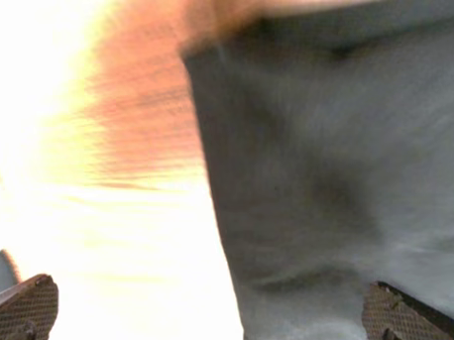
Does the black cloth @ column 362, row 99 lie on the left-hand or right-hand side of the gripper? Right.
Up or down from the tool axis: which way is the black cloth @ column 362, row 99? Up.
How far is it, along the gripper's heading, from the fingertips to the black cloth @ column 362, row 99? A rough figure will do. ~6 cm.
